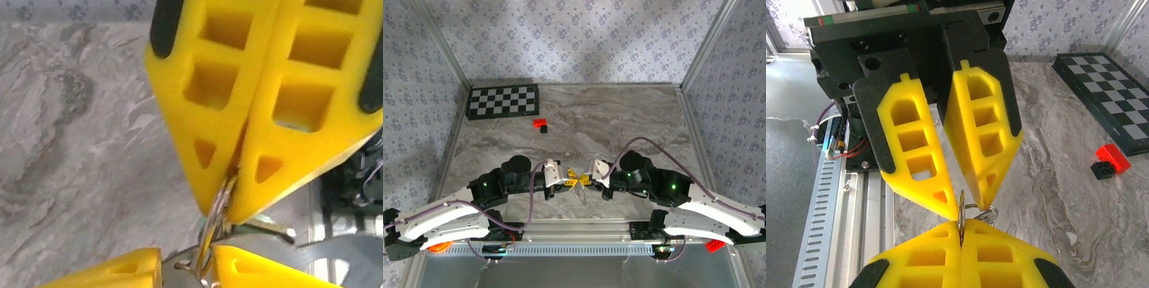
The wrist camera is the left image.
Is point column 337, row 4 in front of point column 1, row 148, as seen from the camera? Yes
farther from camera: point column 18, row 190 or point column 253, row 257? I'd go with point column 18, row 190.
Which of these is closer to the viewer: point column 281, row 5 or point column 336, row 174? It looks like point column 281, row 5 is nearer.
